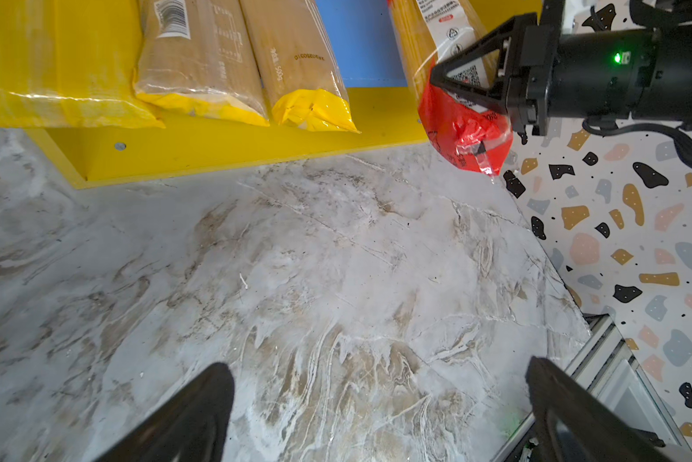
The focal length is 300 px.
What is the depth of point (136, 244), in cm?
30.7
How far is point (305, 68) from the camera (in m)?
0.247
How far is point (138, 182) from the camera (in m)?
0.329
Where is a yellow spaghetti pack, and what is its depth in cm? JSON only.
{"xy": [297, 64], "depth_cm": 24.7}
